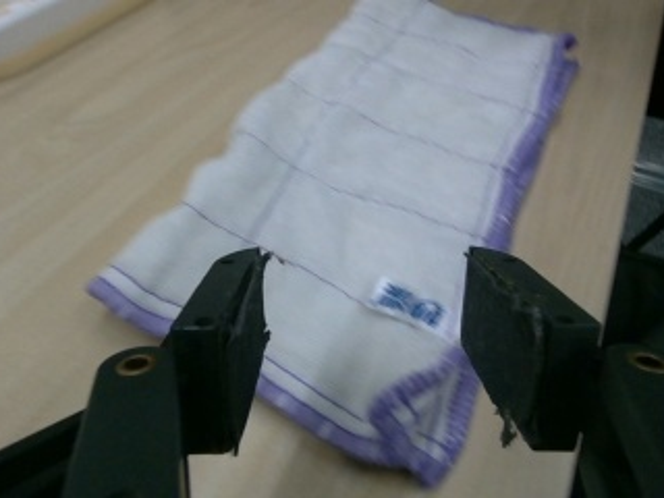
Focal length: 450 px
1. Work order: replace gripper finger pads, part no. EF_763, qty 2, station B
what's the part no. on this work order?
EF_763
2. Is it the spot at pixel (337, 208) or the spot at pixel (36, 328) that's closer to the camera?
the spot at pixel (36, 328)
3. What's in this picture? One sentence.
A robot gripper's two dark fingers are positioned over a white cloth with purple edging on a light wood-look tabletop.
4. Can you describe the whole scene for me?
A white cloth with purple stitched edges lies on a light wood-look surface, with one near corner folded over and a small white and blue label on it. Two dark gripper fingers reach in from the bottom left and right. The image is a bit blurry, and there's a darker area past the edge of the surface on the right.
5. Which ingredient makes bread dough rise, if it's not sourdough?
Usually baker's yeast
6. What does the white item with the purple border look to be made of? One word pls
Fabric
